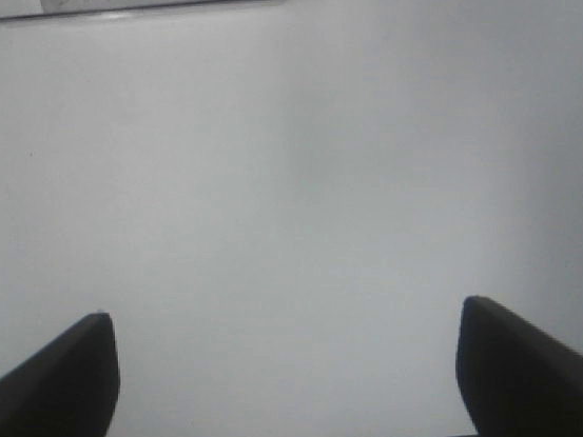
Guess how far the surface at (245, 165) is from the lens.
27.7 cm

Please report the distance between the lens and the surface at (137, 354).
29.8 cm

Give me the range from the camera to the surface at (46, 296).
28.9 cm

Camera distance of the surface at (480, 19)?
26.5 cm

